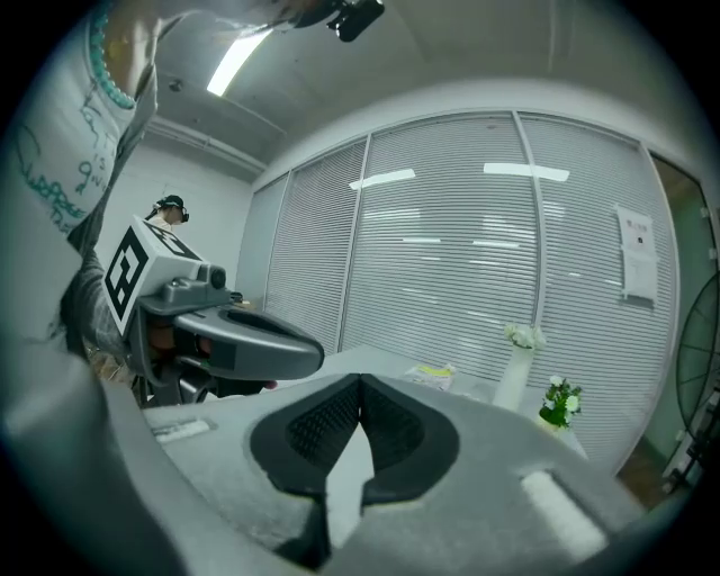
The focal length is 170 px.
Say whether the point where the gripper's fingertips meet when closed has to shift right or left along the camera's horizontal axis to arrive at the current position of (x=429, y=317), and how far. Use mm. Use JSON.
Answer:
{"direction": "right", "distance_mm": 381}

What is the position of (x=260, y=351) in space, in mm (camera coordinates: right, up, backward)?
(-64, -40, -95)

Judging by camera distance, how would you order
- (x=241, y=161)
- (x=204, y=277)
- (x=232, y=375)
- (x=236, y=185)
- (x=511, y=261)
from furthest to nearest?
(x=236, y=185)
(x=241, y=161)
(x=511, y=261)
(x=204, y=277)
(x=232, y=375)

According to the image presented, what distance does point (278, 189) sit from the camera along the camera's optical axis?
6.229 ft

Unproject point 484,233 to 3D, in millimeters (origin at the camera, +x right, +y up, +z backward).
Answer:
(649, 294, -764)

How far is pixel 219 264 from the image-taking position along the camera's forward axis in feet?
7.067

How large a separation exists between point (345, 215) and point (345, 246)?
0.262 metres

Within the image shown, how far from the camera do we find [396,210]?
3.420 feet

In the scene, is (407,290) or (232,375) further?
(407,290)

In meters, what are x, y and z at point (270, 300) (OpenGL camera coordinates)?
(-0.996, -0.132, -1.728)

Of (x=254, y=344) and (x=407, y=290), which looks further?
(x=407, y=290)

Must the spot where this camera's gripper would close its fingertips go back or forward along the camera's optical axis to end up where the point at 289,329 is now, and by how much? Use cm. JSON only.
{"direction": "forward", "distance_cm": 5.0}

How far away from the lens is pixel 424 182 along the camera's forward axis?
3.115 feet

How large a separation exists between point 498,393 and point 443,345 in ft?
1.328

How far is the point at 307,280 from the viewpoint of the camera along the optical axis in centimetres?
142.2

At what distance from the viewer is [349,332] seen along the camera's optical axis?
117.5cm

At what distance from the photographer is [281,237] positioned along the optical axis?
5.589ft

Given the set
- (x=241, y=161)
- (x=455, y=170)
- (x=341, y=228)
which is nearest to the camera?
(x=455, y=170)

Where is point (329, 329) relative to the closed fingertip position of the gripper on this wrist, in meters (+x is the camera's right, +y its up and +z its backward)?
(-0.241, -0.253, -1.155)

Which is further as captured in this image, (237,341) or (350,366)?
(350,366)

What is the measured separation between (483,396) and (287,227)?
202.5 centimetres

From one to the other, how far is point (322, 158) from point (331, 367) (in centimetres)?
192.7

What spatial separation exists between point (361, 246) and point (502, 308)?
0.927m

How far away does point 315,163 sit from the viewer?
155.7 centimetres

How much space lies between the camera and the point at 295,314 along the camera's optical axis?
1.485 m

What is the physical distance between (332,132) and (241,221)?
1.976 m

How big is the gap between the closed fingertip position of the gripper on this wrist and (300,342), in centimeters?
4.2
